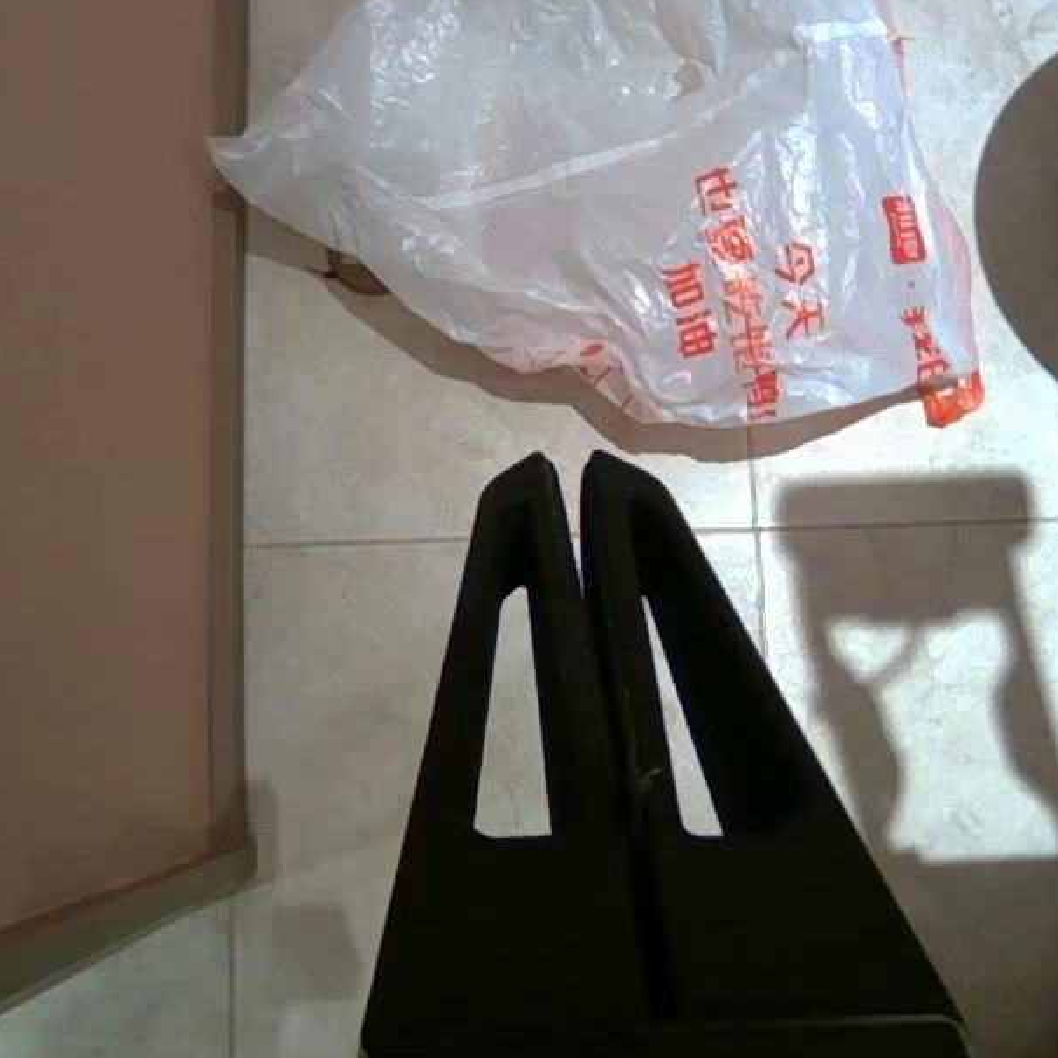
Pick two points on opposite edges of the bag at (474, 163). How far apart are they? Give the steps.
Actual size: about 37.7 cm
Endpoints: (217, 163), (920, 163)
Size in pixels = 920 - 217 = 703 px
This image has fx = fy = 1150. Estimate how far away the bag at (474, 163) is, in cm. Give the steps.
Depth = focal length * actual size / size in pixels = 1150 * 37.7 / 703 = 61.7 cm
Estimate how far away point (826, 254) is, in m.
0.571
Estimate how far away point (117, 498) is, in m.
0.506
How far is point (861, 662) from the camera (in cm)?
65.5
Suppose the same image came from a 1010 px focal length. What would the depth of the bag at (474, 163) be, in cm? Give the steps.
Depth = focal length * actual size / size in pixels = 1010 * 37.7 / 703 = 54.2 cm
